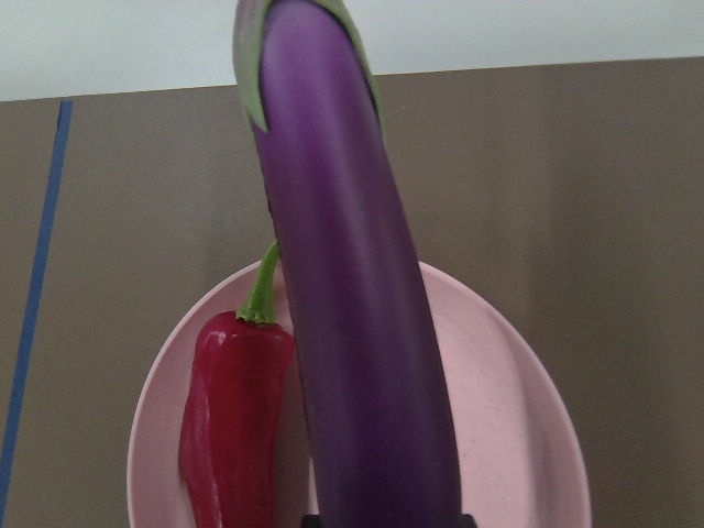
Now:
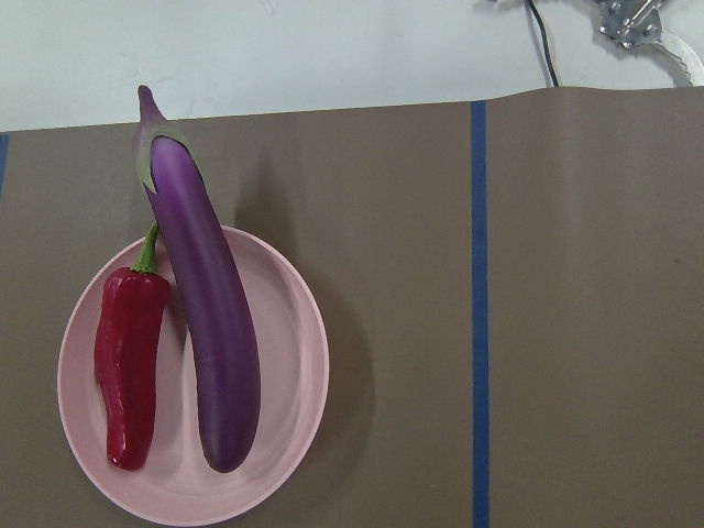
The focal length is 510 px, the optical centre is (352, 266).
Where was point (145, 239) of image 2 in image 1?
[259, 265]
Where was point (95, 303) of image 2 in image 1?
[181, 356]
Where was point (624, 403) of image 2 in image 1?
out of view
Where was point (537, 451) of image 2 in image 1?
out of view
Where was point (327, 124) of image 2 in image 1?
[552, 88]
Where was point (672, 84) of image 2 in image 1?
out of view
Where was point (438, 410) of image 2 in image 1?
out of view
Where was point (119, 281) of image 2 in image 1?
[218, 334]
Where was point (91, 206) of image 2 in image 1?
[179, 204]
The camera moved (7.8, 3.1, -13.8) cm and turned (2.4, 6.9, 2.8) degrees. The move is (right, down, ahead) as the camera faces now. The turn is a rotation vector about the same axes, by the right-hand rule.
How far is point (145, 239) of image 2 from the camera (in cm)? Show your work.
In image 1: (259, 265)
Lens distortion: small
Corrected for the turn = (259, 265) rotated by (-2.4, -6.9, -2.8) degrees = (194, 293)
Parallax in y = 293 − 239 = 54 px
Pixels from centre = 293 − 266 = 27 px
Depth = (focal length × move down − pixels from centre × move ahead) ÷ parallax = (510 × 3.1 − 27 × (-13.8)) ÷ 54 = (1581 − (-372.6)) ÷ 54 = 1953.6 ÷ 54 = 36.2 cm
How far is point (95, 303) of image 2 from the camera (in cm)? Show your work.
In image 1: (181, 356)
Lens distortion: small
Corrected for the turn = (181, 356) rotated by (-2.4, -6.9, -2.8) degrees = (113, 394)
Parallax in y = 394 − 303 = 91 px
Pixels from centre = 394 − 266 = 128 px
Depth = (focal length × move down − pixels from centre × move ahead) ÷ parallax = (510 × 3.1 − 128 × (-13.8)) ÷ 91 = (1581 − (-1766.4)) ÷ 91 = 3347.4 ÷ 91 = 36.8 cm
